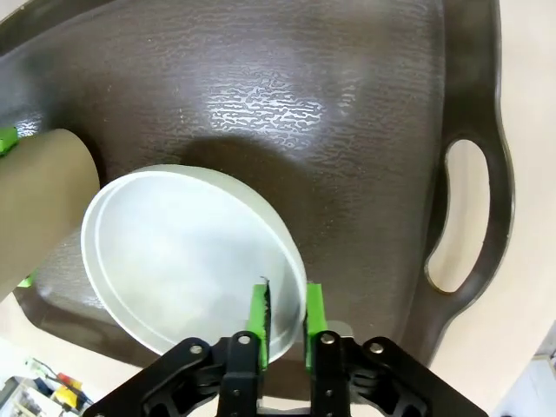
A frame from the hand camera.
distance from camera to the spot at (247,392): 7.6 cm
distance from the spot at (156,322) to the spot at (292,160): 12.6 cm
depth reading for the spot at (403,69): 12.5 cm
